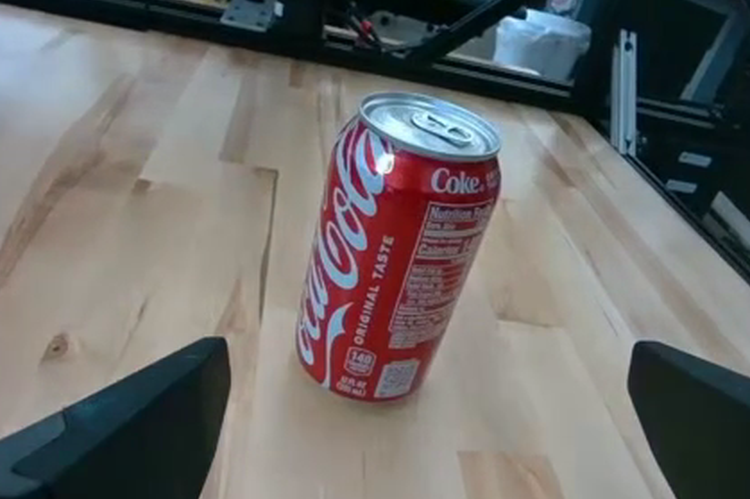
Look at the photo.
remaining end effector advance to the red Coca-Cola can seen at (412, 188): 10.0 centimetres
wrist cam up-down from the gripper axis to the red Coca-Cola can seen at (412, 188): up: 1.2 centimetres
